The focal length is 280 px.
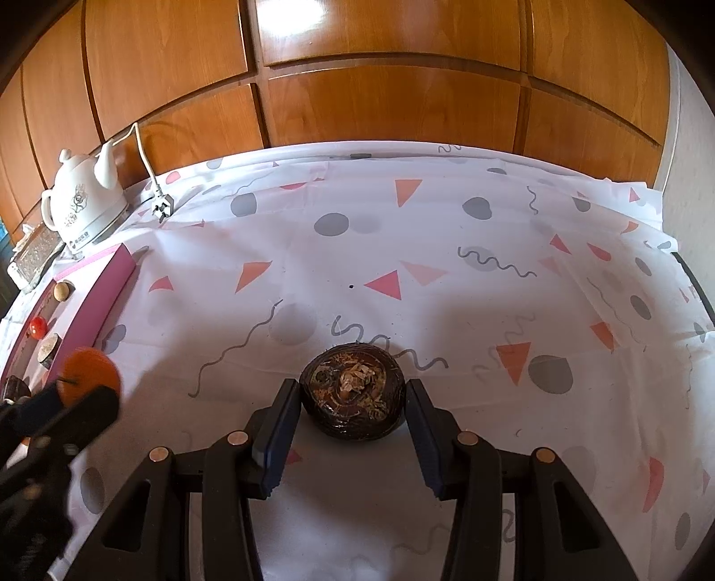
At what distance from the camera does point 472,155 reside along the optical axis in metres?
0.309

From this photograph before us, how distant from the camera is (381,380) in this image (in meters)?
0.109

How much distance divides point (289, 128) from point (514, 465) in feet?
1.433

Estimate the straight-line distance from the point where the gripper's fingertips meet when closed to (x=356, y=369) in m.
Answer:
0.023

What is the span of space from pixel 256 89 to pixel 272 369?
39.6cm

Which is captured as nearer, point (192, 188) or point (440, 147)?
point (440, 147)

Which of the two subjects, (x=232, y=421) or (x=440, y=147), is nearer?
(x=232, y=421)

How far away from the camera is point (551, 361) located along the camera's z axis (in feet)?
0.424

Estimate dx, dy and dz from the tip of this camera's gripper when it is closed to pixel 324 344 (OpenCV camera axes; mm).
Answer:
(-16, -19, 23)

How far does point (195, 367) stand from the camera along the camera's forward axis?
142 mm

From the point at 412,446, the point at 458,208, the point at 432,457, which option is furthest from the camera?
the point at 458,208

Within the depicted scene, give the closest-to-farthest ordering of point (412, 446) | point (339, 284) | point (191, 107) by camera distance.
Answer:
point (412, 446) < point (339, 284) < point (191, 107)

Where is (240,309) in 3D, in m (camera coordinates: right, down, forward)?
(-0.074, -0.002, 0.173)

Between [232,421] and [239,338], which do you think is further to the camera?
[239,338]

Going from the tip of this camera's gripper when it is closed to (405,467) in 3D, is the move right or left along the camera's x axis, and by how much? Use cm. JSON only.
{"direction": "right", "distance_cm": 2.3}

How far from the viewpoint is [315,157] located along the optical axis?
0.335 meters

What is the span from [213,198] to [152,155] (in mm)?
235

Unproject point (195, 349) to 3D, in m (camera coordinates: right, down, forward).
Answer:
(-0.097, 0.023, 0.151)

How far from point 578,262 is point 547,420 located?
0.166 metres

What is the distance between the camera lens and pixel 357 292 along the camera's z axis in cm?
17.8

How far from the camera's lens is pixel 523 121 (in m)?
0.269

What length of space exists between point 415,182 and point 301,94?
0.763 feet

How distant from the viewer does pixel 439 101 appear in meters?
0.279

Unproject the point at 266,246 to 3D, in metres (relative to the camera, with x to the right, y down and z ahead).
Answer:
(-0.071, -0.055, 0.219)

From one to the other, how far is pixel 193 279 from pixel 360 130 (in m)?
0.300

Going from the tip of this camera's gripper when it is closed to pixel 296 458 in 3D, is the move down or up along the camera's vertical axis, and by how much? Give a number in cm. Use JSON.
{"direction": "down", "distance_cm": 2.9}

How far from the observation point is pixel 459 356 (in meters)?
0.140
